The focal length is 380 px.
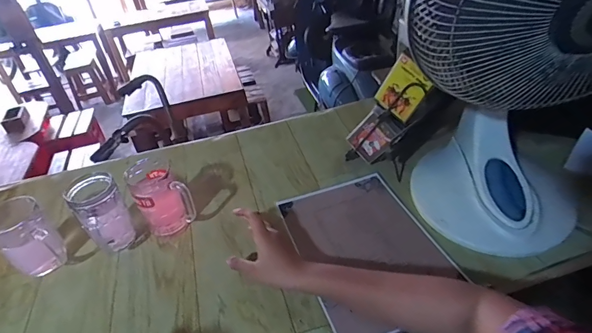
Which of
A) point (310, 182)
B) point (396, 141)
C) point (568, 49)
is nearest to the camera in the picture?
point (568, 49)

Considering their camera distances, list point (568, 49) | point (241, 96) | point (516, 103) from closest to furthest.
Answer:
point (568, 49), point (516, 103), point (241, 96)

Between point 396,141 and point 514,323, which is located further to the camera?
point 396,141

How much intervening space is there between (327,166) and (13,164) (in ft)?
7.918

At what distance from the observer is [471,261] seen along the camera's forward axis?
591 mm

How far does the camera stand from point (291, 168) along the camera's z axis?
2.612ft

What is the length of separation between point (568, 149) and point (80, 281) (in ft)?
3.141

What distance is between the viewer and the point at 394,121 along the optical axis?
0.673 m

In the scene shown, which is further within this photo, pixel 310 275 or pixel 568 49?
pixel 310 275

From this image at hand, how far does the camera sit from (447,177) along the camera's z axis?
26.11 inches

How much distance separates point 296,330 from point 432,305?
0.184m

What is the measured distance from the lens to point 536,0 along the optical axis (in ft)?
1.136

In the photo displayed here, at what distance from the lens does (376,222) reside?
0.662 m

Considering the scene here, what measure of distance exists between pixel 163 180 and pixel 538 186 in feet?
2.033

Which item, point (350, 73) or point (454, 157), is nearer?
point (454, 157)

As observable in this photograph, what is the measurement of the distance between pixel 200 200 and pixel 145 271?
178 mm

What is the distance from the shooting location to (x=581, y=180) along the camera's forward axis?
2.310 feet

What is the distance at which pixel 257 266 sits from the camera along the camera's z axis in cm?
53.7

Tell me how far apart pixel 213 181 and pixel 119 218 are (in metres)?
0.203

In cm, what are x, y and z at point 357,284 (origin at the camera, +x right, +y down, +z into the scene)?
(7.8, 14.9, 48.5)

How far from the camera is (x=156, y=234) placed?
673 millimetres

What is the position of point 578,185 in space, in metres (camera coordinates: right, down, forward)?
(0.513, 0.035, 0.692)

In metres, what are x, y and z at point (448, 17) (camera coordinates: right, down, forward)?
(0.149, -0.145, 0.373)
